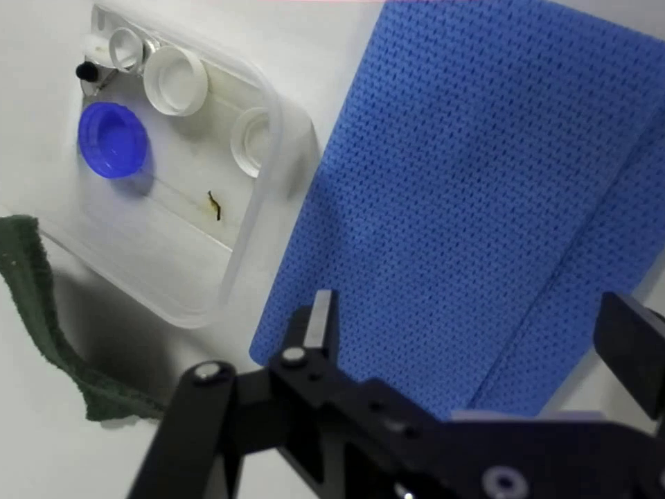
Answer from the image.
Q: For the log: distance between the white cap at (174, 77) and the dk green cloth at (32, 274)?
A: 11.2cm
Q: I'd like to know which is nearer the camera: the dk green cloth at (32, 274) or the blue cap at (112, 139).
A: The dk green cloth
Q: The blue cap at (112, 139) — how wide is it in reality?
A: 3.9cm
